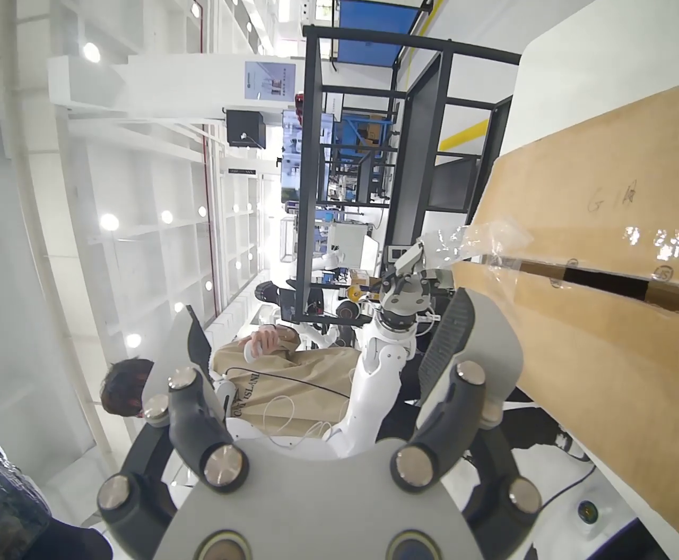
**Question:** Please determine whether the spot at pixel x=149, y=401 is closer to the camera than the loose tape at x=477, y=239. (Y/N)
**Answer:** Y

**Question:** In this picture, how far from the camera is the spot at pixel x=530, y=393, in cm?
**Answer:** 23.1 centimetres

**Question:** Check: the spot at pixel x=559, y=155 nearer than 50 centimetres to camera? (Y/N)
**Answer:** Y

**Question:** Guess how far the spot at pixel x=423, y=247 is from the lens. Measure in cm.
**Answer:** 34.3 centimetres

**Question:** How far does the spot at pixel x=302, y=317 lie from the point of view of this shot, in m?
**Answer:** 0.804 metres

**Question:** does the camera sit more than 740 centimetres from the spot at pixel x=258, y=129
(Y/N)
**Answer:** N

